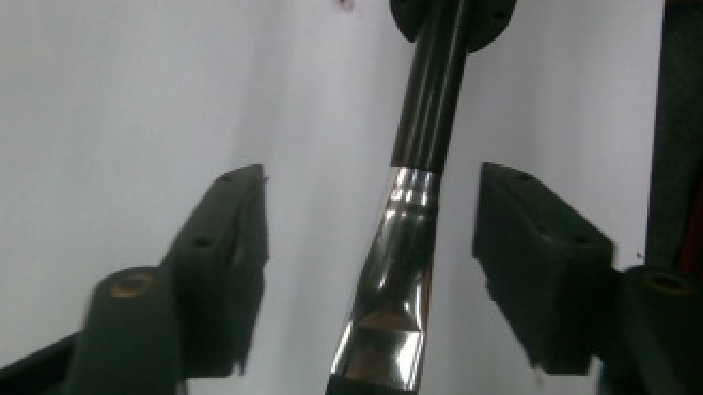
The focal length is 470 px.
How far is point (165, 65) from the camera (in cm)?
17.9
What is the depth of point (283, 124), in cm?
17.8
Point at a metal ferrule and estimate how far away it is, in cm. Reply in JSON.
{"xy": [381, 342], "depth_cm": 9.5}
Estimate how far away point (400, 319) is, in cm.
9.5
